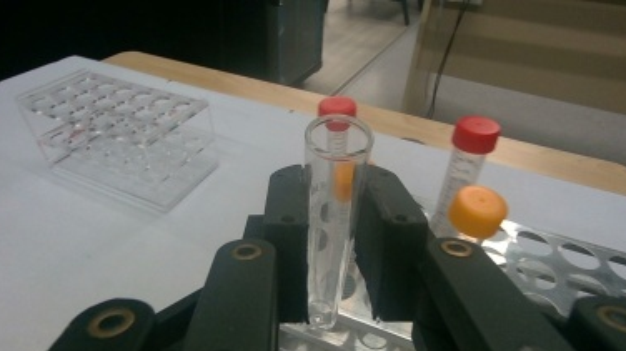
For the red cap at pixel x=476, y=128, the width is 1.9 centimetres.
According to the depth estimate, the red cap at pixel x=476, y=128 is 17.5 centimetres from the camera.
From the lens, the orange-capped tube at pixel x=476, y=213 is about 14.0 centimetres away.
